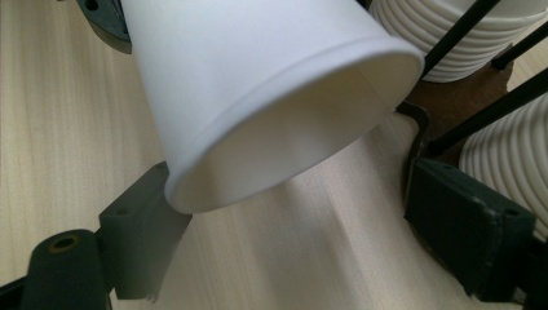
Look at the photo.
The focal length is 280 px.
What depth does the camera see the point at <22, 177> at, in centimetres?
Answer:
14.1
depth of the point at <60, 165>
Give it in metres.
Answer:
0.144
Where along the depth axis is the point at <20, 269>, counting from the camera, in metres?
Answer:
0.127
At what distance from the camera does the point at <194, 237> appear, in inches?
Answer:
5.4
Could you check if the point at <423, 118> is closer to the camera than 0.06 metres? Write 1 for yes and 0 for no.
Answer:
0
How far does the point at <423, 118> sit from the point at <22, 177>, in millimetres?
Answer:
214
